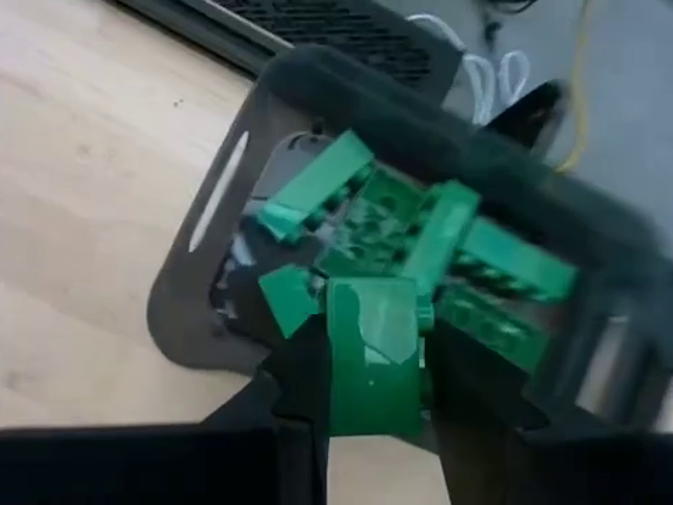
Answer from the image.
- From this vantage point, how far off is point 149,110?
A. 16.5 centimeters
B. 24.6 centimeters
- B.
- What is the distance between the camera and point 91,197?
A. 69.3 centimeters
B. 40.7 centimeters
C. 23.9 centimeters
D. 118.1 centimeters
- C.
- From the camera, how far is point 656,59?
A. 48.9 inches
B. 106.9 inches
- A.
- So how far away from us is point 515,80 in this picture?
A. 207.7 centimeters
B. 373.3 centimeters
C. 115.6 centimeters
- C.
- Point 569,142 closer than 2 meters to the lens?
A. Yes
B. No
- A.
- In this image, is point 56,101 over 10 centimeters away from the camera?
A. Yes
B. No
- A.
